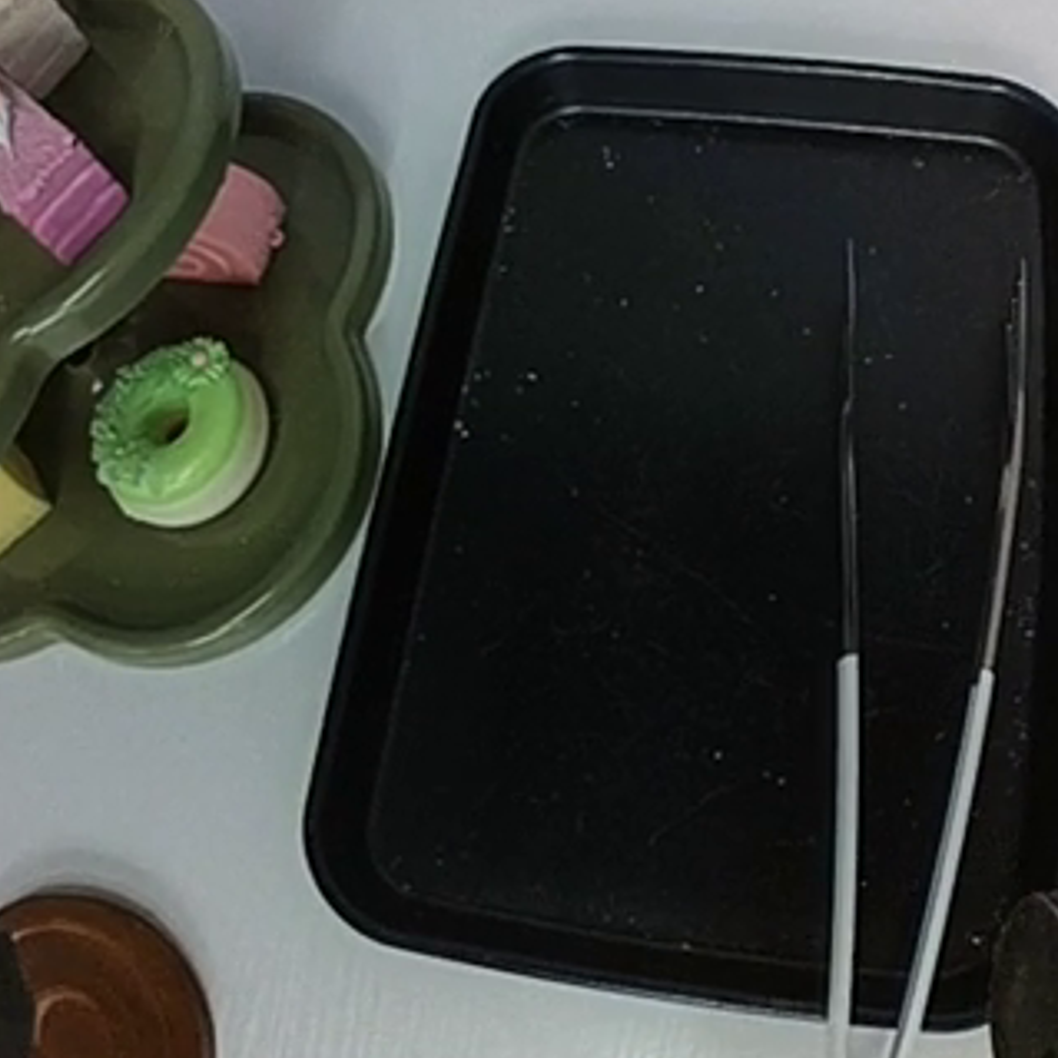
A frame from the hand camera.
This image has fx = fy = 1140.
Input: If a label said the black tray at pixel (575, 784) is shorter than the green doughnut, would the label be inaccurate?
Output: Yes.
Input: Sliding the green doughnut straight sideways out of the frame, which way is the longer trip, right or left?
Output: Right.
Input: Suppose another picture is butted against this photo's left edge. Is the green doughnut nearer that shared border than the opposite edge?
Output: Yes.
